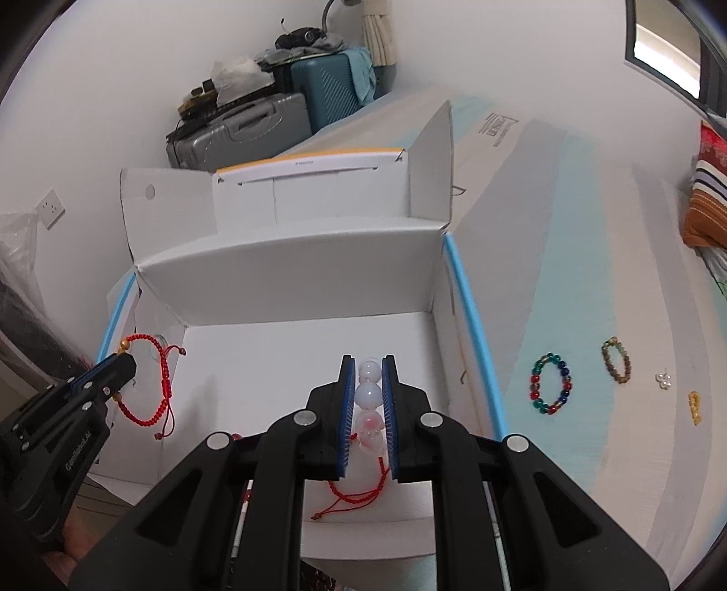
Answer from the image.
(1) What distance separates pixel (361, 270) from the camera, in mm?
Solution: 268 mm
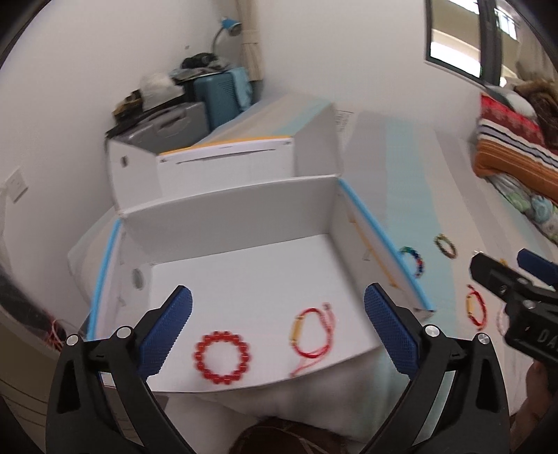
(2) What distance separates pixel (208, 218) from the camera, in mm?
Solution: 304 mm
